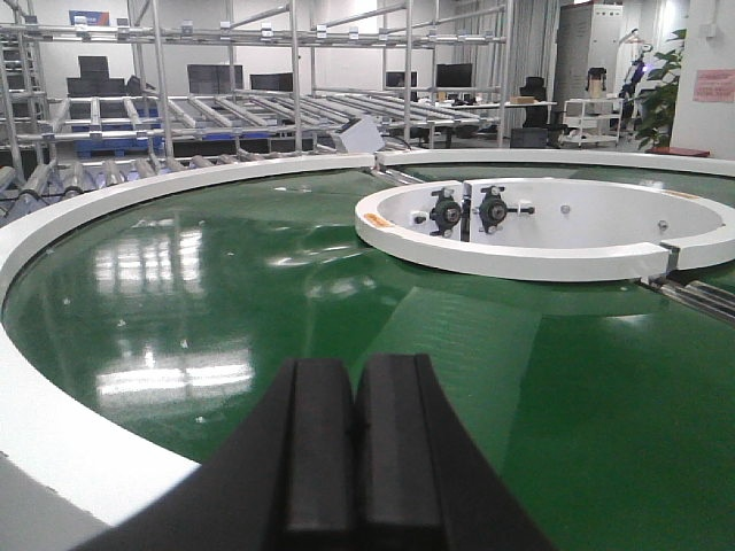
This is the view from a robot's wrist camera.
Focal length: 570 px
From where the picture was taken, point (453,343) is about 55.7 centimetres away.
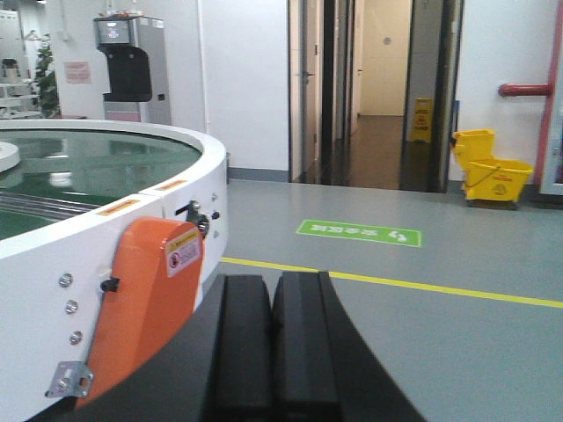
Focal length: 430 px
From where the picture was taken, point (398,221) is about 289.9 centimetres away.
